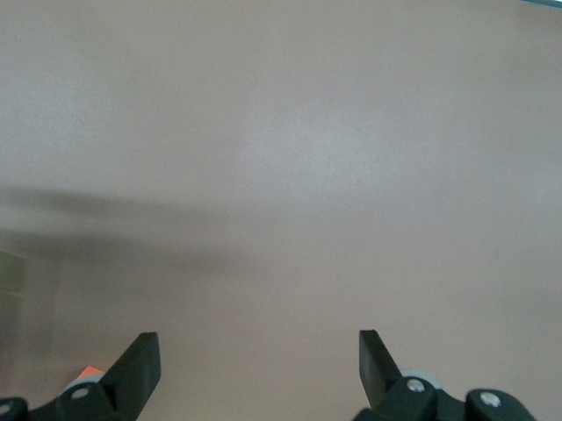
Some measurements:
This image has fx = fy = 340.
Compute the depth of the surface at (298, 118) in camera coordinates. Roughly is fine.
It's about 22in away.
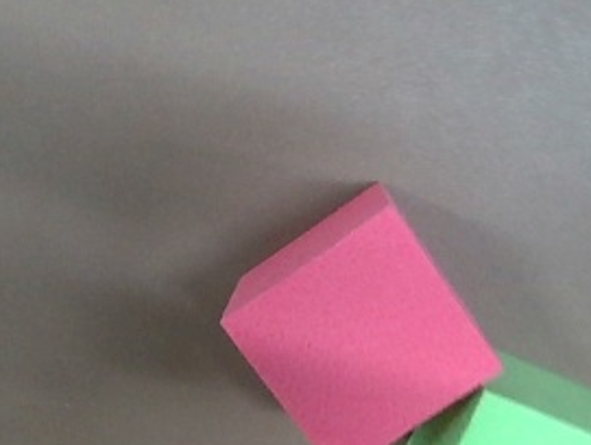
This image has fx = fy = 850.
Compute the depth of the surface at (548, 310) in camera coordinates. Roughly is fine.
It's about 11in away.
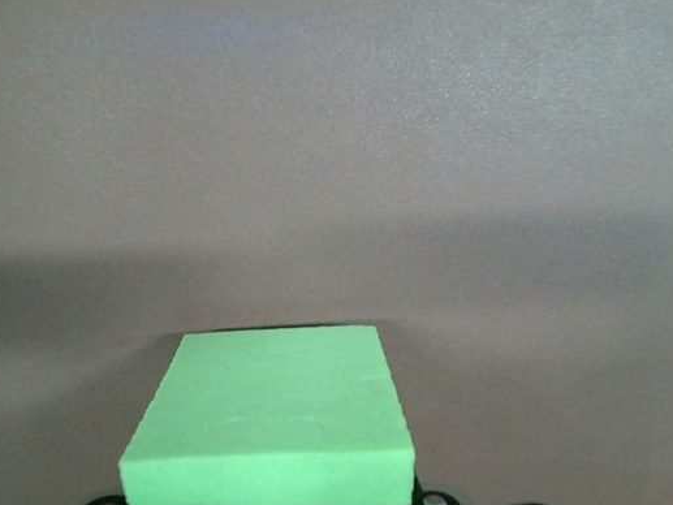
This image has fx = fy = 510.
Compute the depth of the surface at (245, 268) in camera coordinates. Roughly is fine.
It's about 7in away.
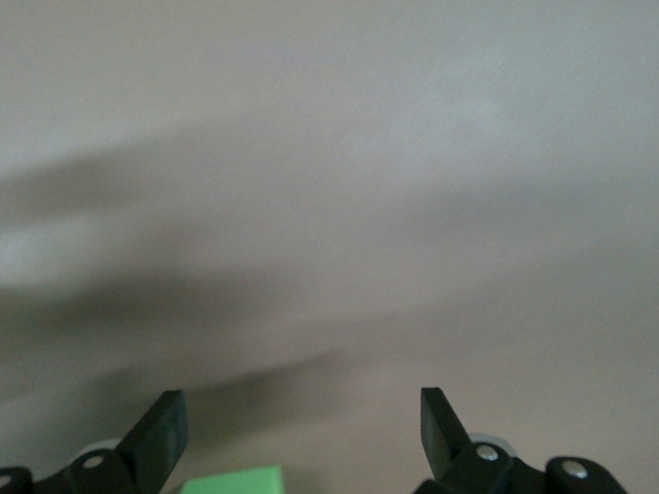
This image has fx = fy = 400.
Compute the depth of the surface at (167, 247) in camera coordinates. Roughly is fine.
It's about 9in away.
